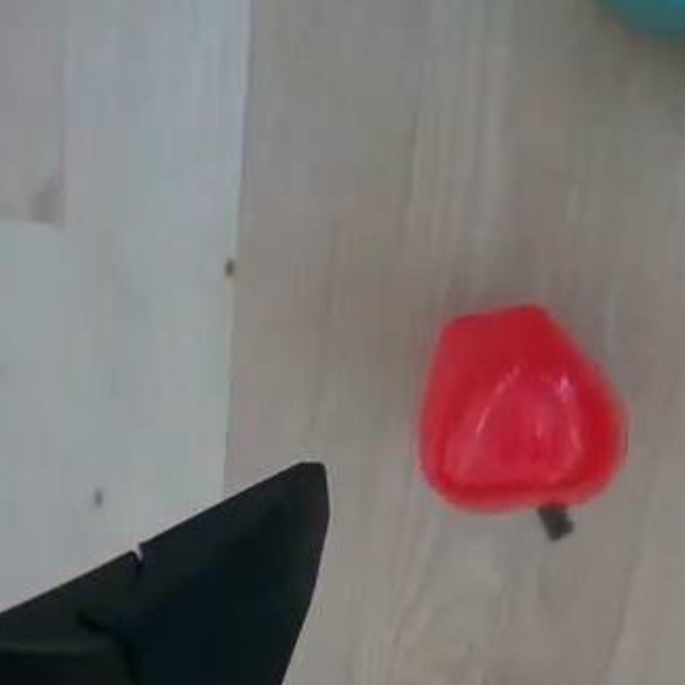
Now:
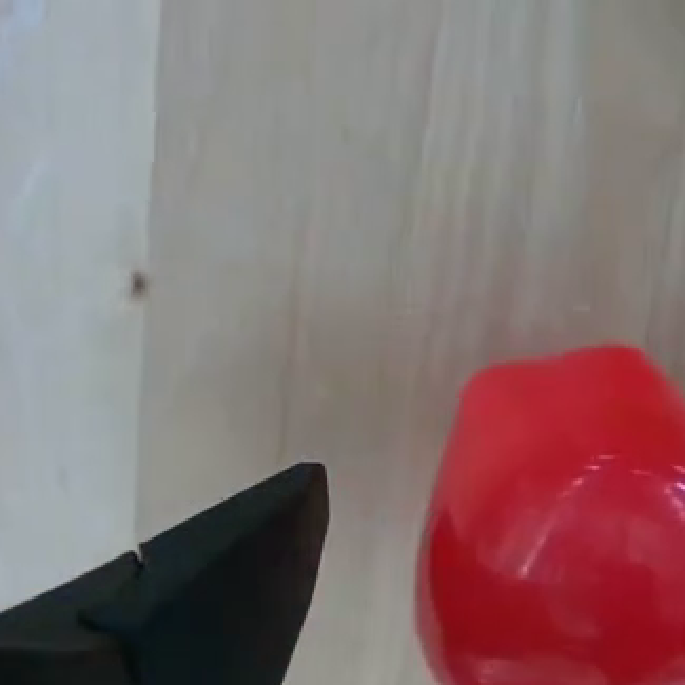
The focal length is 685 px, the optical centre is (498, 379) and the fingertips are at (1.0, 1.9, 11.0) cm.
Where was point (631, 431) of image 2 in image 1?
[534, 352]
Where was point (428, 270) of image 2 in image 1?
[417, 255]
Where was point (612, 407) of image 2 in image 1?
[525, 340]
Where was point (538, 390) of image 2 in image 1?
[484, 330]
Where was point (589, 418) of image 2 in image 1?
[512, 345]
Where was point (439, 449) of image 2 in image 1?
[427, 366]
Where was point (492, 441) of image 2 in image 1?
[460, 357]
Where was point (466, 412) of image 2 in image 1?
[442, 346]
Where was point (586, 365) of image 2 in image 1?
[513, 315]
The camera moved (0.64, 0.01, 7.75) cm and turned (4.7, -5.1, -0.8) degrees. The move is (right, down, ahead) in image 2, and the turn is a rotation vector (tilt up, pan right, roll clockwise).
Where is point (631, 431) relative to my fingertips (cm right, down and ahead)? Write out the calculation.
In image 1: (534, 352)
Lens distortion: small
Corrected for the turn = (534, 352) rotated by (-4.7, 5.1, 0.8) degrees = (596, 409)
Parallax in x = 596 - 631 = -35 px
Pixels from centre = 596 - 498 = 98 px
Depth = (focal length · move right - pixels from centre · move ahead) / parallax = (685 · 0.64 - 98 · 7.75) / (-35) = (438.4 - 759.5) / (-35) = -321.1 / (-35) = 9.2 cm
Right of the camera = (x - centre x) · depth / focal length = (631 - 498) · 9.2 / 685 = 1.8 cm
Down from the camera = (y - centre y) · depth / focal length = (431 - 379) · 9.2 / 685 = 0.7 cm
Offset = (right, down, depth) - fingertips = (1.8, 0.7, 9.2) - (1.0, 1.9, 11.0) = (0.8, -1.2, -1.8) cm
Between the fingers? maybe
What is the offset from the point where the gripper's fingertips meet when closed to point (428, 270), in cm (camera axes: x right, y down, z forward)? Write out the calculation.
In image 1: (417, 255)
Lens distortion: small
Corrected for the turn = (417, 255) rotated by (-4.7, 5.1, 0.8) degrees = (480, 312)
Parallax in x = 480 - 428 = 52 px
Pixels from centre = 480 - 498 = -18 px
Depth = (focal length · move right - pixels from centre · move ahead) / parallax = (685 · 0.64 - (-18) · 7.75) / 52 = (438.4 - (-139.5)) / 52 = 577.9 / 52 = 11.1 cm
Right of the camera = (x - centre x) · depth / focal length = (428 - 498) · 11.1 / 685 = -1.1 cm
Down from the camera = (y - centre y) · depth / focal length = (270 - 379) · 11.1 / 685 = -1.8 cm
Offset = (right, down, depth) - fingertips = (-1.1, -1.8, 11.1) - (1.0, 1.9, 11.0) = (-2.1, -3.7, 0.1) cm
Between the fingers? no
